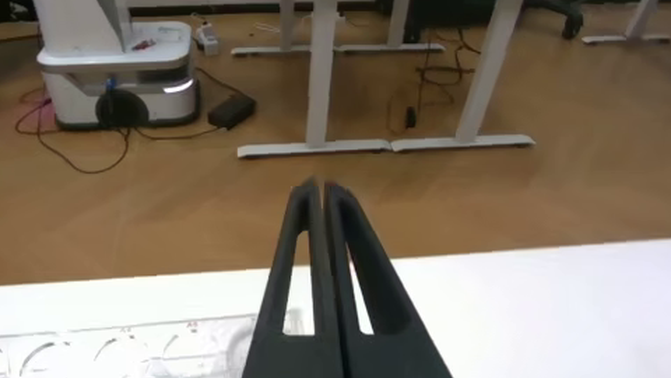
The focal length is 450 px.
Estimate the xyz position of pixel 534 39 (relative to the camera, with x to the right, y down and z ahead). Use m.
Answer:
(1.174, -0.883, 2.887)

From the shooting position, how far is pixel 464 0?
9.405ft

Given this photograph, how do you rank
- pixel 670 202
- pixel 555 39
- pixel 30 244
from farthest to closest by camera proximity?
pixel 555 39, pixel 670 202, pixel 30 244

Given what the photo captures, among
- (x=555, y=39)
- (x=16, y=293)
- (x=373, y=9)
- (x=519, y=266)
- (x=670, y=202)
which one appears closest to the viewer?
(x=16, y=293)

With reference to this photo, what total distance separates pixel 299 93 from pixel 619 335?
1.903 metres

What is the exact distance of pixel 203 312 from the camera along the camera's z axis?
328mm

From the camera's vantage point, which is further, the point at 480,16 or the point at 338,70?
the point at 480,16

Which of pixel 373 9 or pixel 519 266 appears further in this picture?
pixel 373 9

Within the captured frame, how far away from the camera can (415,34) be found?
108.02 inches

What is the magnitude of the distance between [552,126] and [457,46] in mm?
876

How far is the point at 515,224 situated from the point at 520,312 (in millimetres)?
1255

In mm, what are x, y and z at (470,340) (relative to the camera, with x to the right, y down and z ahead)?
(98, 111, 338)

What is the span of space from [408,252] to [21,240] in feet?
3.893

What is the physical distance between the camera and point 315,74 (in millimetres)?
1551

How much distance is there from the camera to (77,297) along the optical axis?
325mm

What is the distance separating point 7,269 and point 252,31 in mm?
1992

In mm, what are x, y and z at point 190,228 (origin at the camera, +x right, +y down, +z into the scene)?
(-458, 126, 1383)

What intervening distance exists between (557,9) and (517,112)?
3.793 ft

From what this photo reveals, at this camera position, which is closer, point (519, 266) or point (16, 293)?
point (16, 293)

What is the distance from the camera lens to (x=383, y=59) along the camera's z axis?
8.220 ft

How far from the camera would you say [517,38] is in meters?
2.871

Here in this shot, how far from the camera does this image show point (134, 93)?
170.4 cm

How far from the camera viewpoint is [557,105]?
222.9 cm
